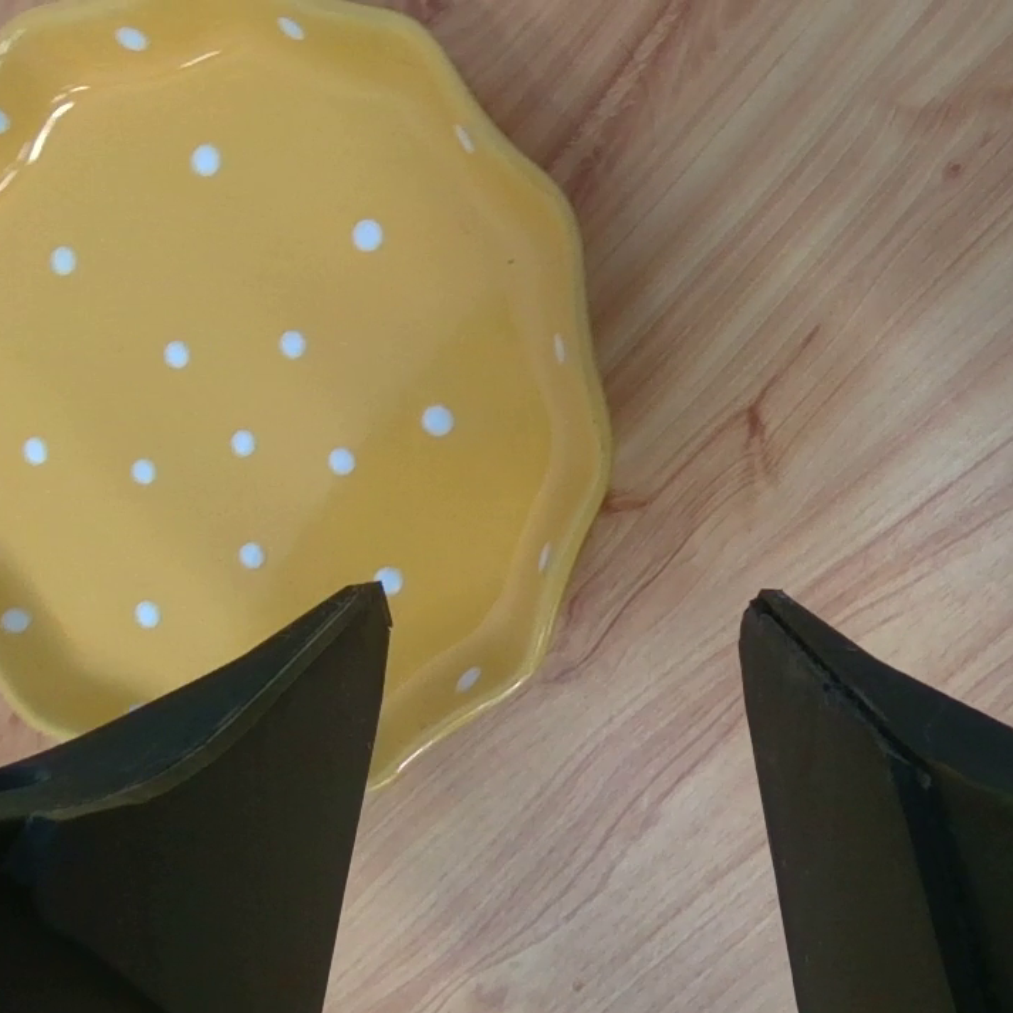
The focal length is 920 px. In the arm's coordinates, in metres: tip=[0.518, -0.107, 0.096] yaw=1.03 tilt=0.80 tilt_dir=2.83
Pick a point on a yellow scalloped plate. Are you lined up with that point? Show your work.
Yellow scalloped plate: pixel (228, 381)
Where the gripper would land if lowered straight down: (631, 546)
Error right in the picture ≈ -0.100 m
Error up in the picture ≈ 0.042 m
Picture right, in the arm's axes = (cos(yaw), sin(yaw)) = (cos(1.03), sin(1.03)) = (0.515, 0.857)
Picture up, in the arm's axes = (-sin(yaw), cos(yaw)) = (-0.857, 0.515)
Move = error right × picture right + error up × picture up = -0.100 × (0.515, 0.857) + 0.042 × (-0.857, 0.515) = (-0.087, -0.064) m
Goal = tip + move = (0.518, -0.107) + (-0.087, -0.064) = (0.431, -0.171) m
Length of the move = √((-0.087)² + (-0.064)²) = 0.108 m
Lined up (within 0.02 m)? 0.108 ≥ 0.02, so no
